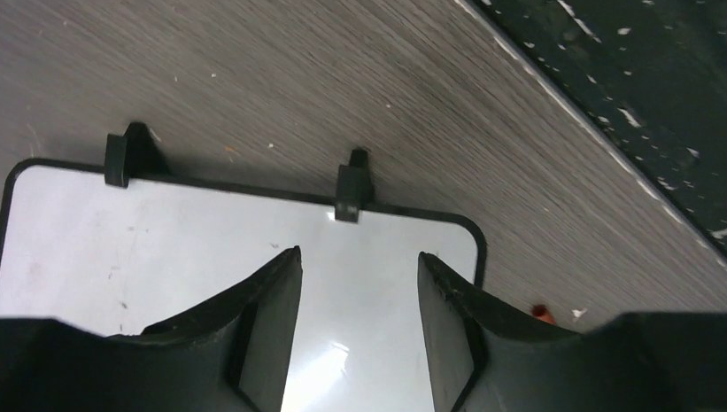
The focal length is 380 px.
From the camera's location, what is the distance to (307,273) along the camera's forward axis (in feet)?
0.72

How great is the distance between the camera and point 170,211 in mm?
230

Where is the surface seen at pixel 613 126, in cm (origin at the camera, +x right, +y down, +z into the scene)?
(11.9, -3.8, 18.1)

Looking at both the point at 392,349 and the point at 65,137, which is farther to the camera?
the point at 65,137

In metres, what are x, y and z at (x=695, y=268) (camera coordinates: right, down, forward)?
(0.214, 0.040, 0.243)

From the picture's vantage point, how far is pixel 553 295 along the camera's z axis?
11.51 inches

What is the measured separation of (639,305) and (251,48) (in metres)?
0.32

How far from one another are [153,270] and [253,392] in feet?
0.59

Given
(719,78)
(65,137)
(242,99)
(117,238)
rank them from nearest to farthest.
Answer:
(719,78) < (242,99) < (117,238) < (65,137)

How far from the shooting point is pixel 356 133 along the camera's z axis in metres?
0.21

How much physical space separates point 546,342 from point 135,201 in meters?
0.25

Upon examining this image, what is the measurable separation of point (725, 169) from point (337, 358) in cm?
22.2

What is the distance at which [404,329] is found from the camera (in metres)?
0.21

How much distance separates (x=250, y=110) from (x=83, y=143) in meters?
0.14

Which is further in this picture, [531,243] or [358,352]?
[531,243]

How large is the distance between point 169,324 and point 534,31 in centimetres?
16.6

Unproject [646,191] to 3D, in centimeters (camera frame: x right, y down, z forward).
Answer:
(15.4, -0.8, 20.6)

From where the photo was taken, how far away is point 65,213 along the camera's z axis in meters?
0.24

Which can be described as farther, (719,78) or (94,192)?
(94,192)

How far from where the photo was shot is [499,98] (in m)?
0.18

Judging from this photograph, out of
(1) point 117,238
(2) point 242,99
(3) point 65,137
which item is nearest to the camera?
(2) point 242,99

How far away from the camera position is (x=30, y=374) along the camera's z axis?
1.27 inches

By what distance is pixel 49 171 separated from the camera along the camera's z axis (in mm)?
239
